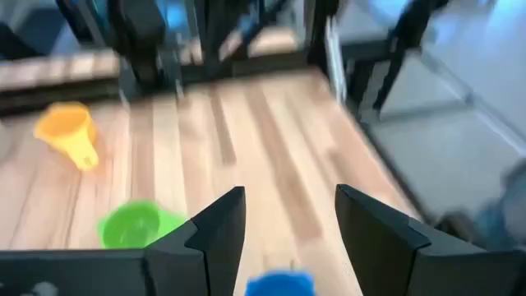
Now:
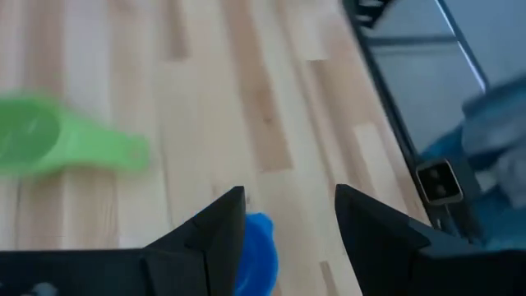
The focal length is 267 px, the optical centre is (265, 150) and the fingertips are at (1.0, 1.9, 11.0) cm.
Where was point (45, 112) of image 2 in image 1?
[148, 210]
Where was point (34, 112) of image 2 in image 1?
[140, 212]
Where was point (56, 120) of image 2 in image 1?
[156, 215]
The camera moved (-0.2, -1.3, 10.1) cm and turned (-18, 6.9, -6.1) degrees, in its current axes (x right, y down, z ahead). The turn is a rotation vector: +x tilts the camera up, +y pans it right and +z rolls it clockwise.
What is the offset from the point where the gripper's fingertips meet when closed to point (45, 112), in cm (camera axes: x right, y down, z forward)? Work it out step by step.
Match in image 1: (148, 210)
Lens distortion: small
With the camera's turn undone = (148, 210) rotated by (18, -6.9, 6.1) degrees = (108, 111)
Parallax in x = 108 − 45 = 63 px
Pixels from centre = 108 − 265 = -157 px
Depth = (focal length × move right − pixels from centre × move ahead) / parallax = (267 × (-0.2) − (-157) × 10.1) / 63 = (-53.4 − (-1585.7)) / 63 = 1532.3 / 63 = 24.3 cm
Right of the camera ≈ -20.3 cm
Down from the camera ≈ -3.6 cm
From the fingertips = (right, down, depth) − fingertips = (-20.3, -3.6, 24.3) − (1.0, 1.9, 11.0) = (-21.3, -5.5, 13.3) cm
Is that point where the fingertips would close? no
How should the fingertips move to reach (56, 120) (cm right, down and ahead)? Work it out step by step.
Match in image 1: (156, 215)
Lens distortion: small
With the camera's turn undone = (156, 215) rotated by (18, -6.9, 6.1) degrees = (117, 117)
Parallax in x = 117 − 56 = 61 px
Pixels from centre = 117 − 265 = -148 px
Depth = (focal length × move right − pixels from centre × move ahead) / parallax = (267 × (-0.2) − (-148) × 10.1) / 61 = (-53.4 − (-1494.8)) / 61 = 1441.4 / 61 = 23.6 cm
Right of the camera ≈ -18.8 cm
Down from the camera ≈ -2.7 cm
From the fingertips = (right, down, depth) − fingertips = (-18.8, -2.7, 23.6) − (1.0, 1.9, 11.0) = (-19.8, -4.6, 12.6) cm
Is that point where the fingertips would close? no
